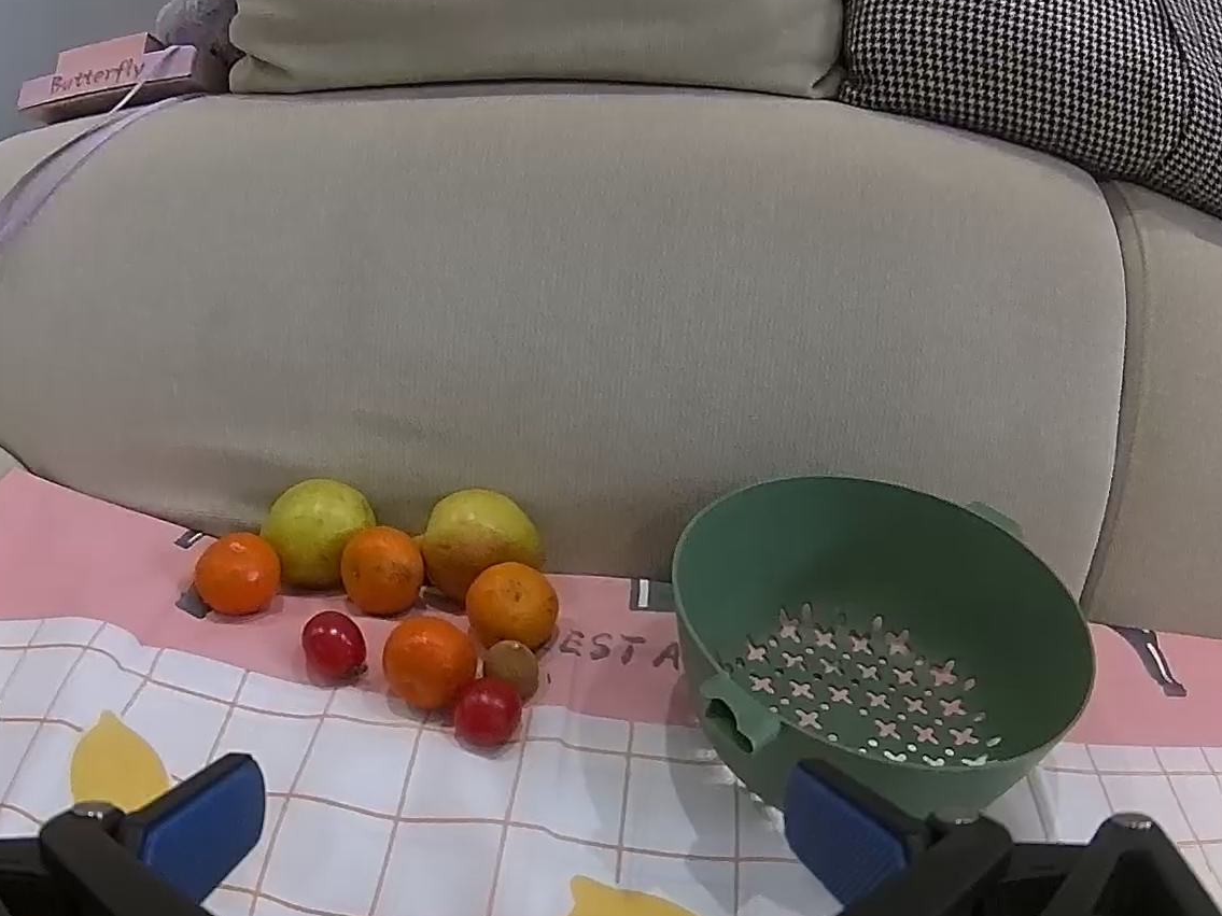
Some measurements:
**Question:** Which arrow key, right or left, moves a cursor on this image from the orange at (380, 559) toward the green colander?
1: left
2: right
**Answer:** 2

**Question:** Looking at a transparency of this image from the side where it reads correctly, is the green colander to the right or left?
1: right
2: left
**Answer:** 1

**Question:** Would a gripper entering from the right border of the photo reach the orange at (380, 559) sooner than one entering from the left border?
1: yes
2: no
**Answer:** 2

